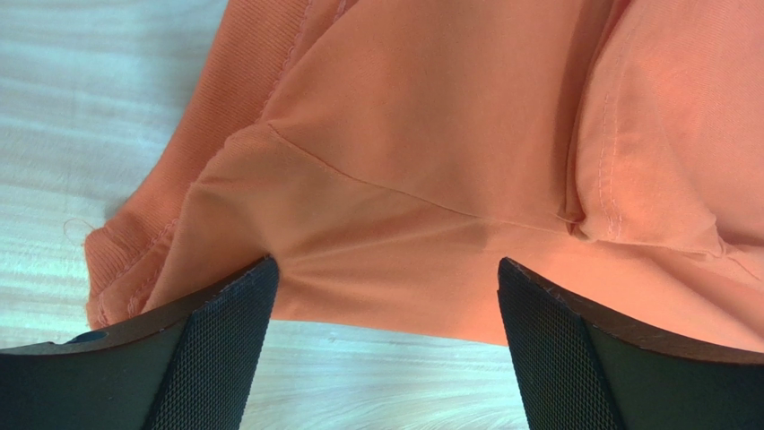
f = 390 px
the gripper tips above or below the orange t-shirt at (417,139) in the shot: below
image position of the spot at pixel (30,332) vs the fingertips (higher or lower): lower
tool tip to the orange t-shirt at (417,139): 4.9 cm
